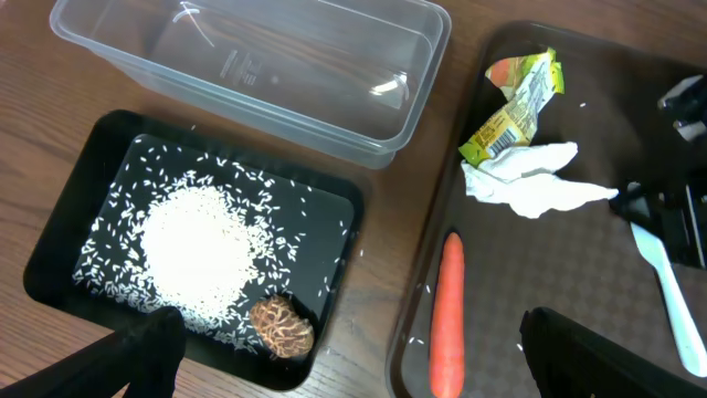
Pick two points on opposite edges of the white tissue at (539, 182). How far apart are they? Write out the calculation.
Real size: about 5.9 cm
Edge pixels: (531, 147), (546, 210)
Size in pixels = sqrt((546 - 531)^2 + (210 - 147)^2) = 65 px
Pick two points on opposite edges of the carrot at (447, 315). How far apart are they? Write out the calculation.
Real size: about 2.6 cm
Edge pixels: (433, 315), (463, 315)
Size in pixels = 463 - 433 = 30 px
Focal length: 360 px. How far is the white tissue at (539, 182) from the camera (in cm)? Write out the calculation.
Depth = focal length * real size / size in pixels = 360 * 5.9 / 65 = 32.7 cm
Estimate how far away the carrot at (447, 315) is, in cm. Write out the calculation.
Depth = focal length * real size / size in pixels = 360 * 2.6 / 30 = 31.2 cm
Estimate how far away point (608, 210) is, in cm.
34.5
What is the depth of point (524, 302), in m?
0.332
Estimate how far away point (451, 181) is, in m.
0.355
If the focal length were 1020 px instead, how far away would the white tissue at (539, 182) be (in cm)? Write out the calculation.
Depth = focal length * real size / size in pixels = 1020 * 5.9 / 65 = 92.6 cm
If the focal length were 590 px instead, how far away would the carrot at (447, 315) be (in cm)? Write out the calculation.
Depth = focal length * real size / size in pixels = 590 * 2.6 / 30 = 51.1 cm
